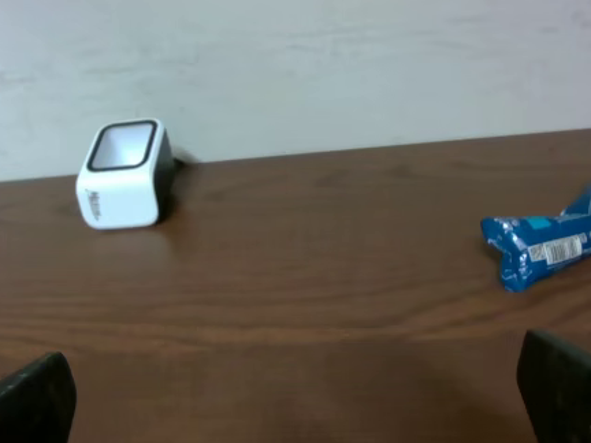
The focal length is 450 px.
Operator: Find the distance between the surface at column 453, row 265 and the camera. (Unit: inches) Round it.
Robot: 15 in.
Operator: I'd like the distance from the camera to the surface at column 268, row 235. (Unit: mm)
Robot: 449 mm.
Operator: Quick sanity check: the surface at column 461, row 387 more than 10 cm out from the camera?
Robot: Yes.
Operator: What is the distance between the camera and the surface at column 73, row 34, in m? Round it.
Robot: 0.54 m.
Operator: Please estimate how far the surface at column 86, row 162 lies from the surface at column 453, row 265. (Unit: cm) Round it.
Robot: 39 cm.
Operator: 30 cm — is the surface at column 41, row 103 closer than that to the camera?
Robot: No.
